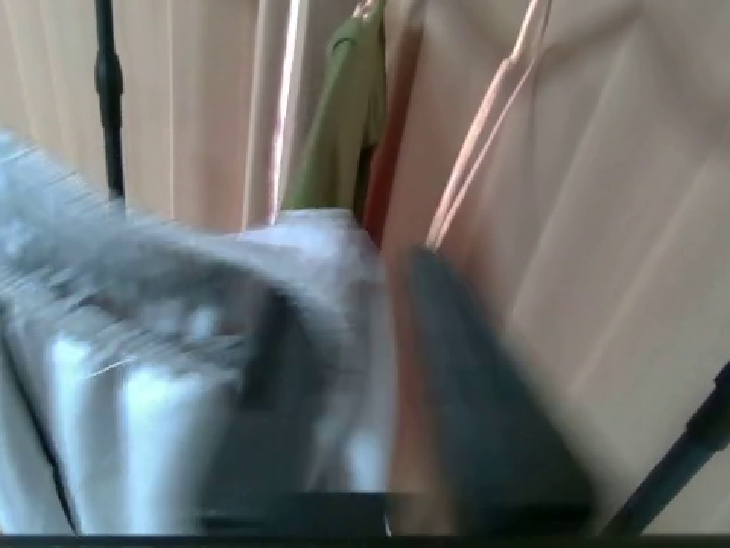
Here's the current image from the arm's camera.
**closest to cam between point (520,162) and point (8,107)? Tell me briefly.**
Looks like point (520,162).

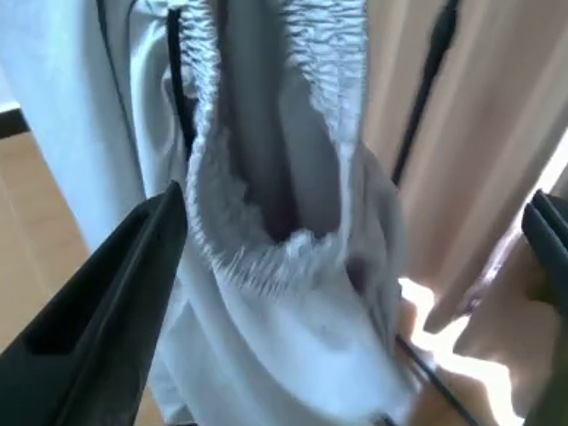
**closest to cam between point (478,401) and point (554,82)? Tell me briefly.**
Looks like point (554,82).

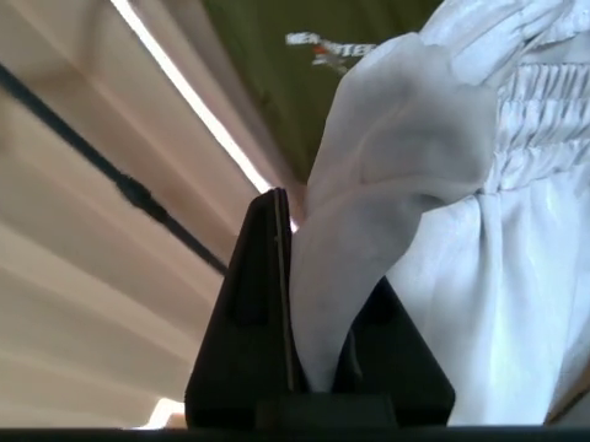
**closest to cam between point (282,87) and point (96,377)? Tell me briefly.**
Looks like point (282,87).

